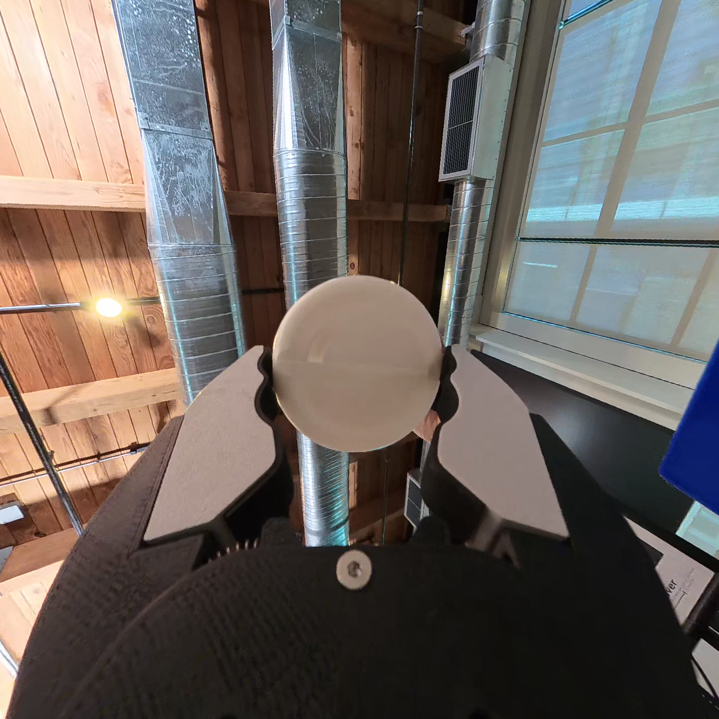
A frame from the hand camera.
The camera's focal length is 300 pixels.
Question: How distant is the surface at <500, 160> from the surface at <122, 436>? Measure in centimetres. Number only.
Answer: 404

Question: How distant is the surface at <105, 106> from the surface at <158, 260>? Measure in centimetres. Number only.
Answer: 102

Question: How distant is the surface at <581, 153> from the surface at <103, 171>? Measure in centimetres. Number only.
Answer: 339

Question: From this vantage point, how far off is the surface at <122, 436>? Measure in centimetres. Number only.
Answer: 243

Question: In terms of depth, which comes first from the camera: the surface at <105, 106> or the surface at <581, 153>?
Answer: surface at <105, 106>

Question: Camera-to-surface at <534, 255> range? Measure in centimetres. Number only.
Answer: 281

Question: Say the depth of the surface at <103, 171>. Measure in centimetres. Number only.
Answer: 187

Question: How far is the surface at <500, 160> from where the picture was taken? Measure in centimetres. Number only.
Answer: 276

